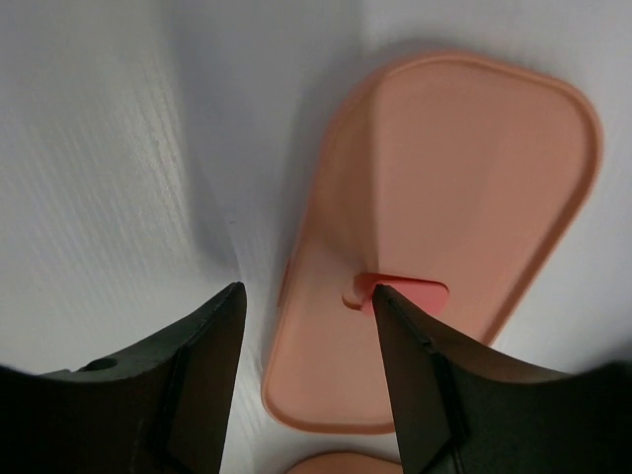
Estimate depth: point (600, 308).
It's roughly 19.2 cm from the lens.
Estimate how far from the lens point (43, 119) is.
The camera is 11.2 cm from point (43, 119).
I need to know which of point (115, 128) and point (607, 349) is farther from the camera.
Point (607, 349) is deeper.
Say the depth of point (322, 238).
Approximately 14.4 cm.
